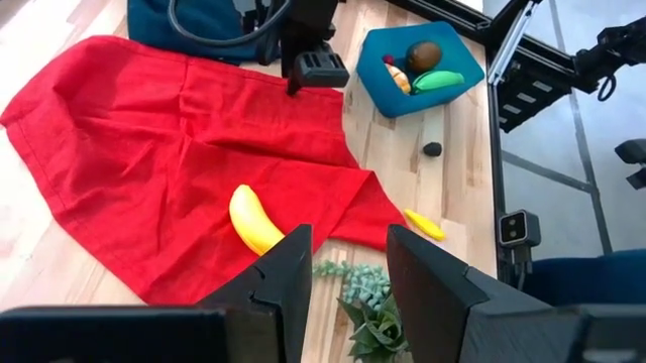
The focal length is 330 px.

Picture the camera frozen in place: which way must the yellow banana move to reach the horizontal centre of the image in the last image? Left.
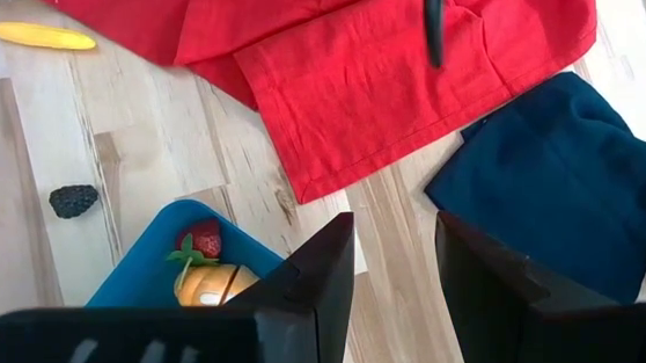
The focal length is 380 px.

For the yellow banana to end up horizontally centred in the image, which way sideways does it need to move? Right.
